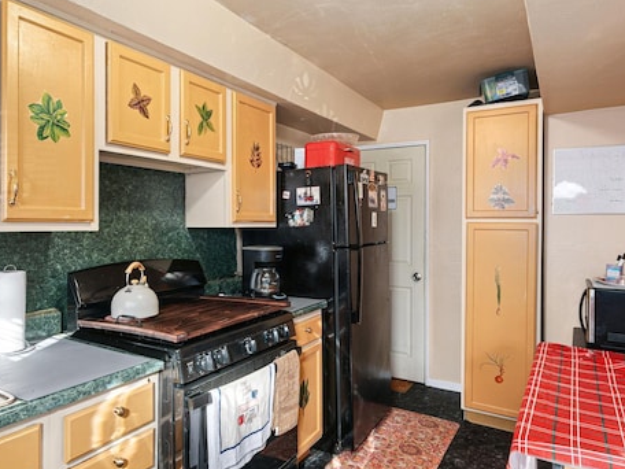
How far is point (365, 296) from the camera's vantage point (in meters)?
2.82

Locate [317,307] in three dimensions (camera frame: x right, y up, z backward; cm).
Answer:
(2, -43, -255)

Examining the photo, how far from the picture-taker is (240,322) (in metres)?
1.93

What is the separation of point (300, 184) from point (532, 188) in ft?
5.02

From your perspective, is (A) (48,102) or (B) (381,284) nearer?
(A) (48,102)

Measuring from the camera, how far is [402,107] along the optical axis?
3.91 metres

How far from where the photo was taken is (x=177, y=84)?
2.03 meters

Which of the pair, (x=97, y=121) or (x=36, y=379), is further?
(x=97, y=121)

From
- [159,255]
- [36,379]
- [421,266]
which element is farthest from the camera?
[421,266]

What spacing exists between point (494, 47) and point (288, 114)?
1307mm

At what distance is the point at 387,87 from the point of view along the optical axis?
3.35 meters

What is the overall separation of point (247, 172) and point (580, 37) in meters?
1.63

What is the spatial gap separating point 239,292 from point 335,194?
0.94m

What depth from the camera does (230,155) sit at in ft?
7.80

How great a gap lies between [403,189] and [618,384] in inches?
95.3

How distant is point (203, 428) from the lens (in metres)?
1.60

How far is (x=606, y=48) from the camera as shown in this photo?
75.0 inches

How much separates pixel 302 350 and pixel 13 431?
147cm

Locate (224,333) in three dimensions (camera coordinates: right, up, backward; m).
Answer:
(-0.37, -0.41, -1.79)

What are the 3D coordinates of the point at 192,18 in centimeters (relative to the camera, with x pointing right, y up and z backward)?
(-55, 98, -199)

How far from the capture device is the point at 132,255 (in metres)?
2.24

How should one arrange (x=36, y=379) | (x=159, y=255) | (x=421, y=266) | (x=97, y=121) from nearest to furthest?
1. (x=36, y=379)
2. (x=97, y=121)
3. (x=159, y=255)
4. (x=421, y=266)

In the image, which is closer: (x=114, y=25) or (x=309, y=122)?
(x=114, y=25)
